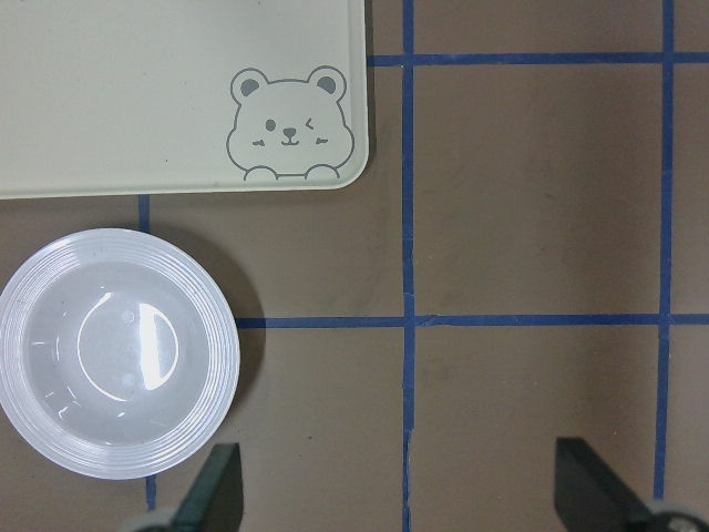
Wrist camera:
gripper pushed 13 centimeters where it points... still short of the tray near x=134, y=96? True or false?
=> true
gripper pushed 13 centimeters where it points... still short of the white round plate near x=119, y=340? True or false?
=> true
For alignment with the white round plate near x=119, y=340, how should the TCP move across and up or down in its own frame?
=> 0.235 meters left and 0.041 meters down
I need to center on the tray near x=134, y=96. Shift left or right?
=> left
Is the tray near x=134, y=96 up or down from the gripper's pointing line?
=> up
